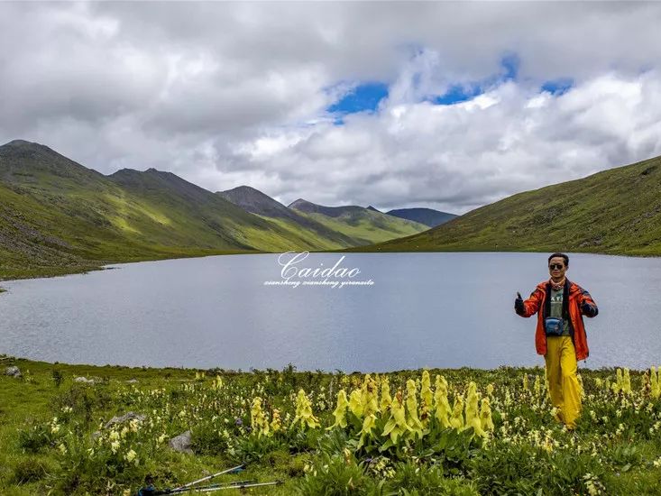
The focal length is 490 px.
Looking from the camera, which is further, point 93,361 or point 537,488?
point 93,361

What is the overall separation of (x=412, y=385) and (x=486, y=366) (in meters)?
36.8

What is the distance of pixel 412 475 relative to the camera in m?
8.24

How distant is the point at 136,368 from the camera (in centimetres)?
4446

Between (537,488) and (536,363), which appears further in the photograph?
(536,363)

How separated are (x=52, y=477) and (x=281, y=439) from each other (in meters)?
5.32

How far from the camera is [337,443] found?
10233 mm

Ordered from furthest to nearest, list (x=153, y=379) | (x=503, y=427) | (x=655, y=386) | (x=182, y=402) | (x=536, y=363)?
1. (x=536, y=363)
2. (x=153, y=379)
3. (x=182, y=402)
4. (x=655, y=386)
5. (x=503, y=427)

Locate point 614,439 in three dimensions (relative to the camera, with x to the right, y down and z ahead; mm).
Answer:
(7003, 4730, 12212)

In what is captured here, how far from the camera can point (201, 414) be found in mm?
18417

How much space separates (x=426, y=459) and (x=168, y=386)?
24.2 meters

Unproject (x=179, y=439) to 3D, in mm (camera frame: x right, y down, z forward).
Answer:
(-4384, 5582, 14364)

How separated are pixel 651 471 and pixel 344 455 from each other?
6.28 m

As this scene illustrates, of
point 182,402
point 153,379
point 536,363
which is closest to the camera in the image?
point 182,402

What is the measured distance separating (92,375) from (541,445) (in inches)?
1444

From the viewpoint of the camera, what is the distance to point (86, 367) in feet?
146

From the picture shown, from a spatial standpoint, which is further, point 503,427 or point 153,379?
point 153,379

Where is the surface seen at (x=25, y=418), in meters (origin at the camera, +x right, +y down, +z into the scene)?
(-11.78, 6.61, 19.05)

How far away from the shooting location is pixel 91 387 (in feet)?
96.6

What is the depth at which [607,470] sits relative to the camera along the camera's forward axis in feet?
31.8

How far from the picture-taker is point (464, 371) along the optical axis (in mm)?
36659

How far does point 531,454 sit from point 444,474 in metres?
1.70

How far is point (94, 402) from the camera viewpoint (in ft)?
76.6
